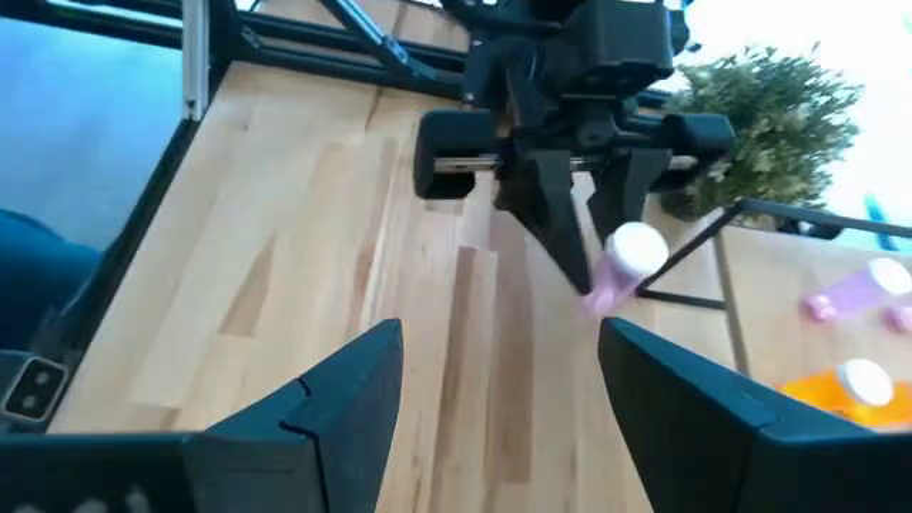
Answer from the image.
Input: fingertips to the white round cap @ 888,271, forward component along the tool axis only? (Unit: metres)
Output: 0.194m
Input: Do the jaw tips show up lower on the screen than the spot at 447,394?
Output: No
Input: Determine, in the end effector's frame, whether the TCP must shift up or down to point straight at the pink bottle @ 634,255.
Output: Down
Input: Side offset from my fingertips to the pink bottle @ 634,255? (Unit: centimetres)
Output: Right: 7.7cm
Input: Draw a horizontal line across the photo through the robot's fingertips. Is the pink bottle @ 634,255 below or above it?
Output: Above
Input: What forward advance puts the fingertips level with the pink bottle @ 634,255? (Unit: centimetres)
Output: 13.1cm
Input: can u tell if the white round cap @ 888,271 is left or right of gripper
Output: Right
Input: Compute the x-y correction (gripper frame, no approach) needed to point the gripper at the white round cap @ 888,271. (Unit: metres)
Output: Right: 0.277m, down: 0.063m
